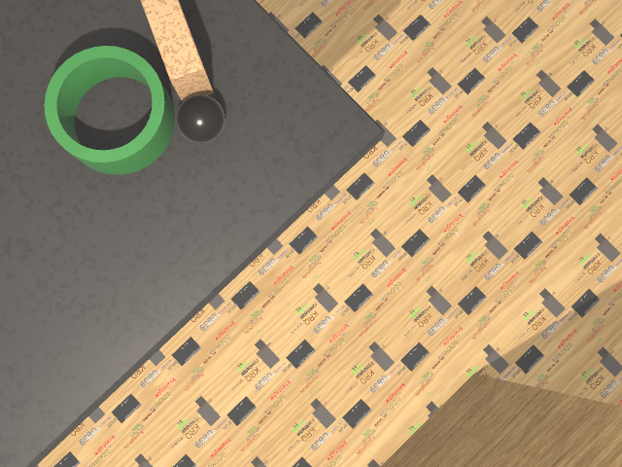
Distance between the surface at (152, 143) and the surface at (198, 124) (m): 0.040 metres
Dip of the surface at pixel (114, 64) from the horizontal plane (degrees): 90°
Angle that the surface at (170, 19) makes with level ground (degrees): 0°
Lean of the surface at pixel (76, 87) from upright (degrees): 0°
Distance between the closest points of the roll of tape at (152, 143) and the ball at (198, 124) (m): 0.005 metres
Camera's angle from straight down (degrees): 7°
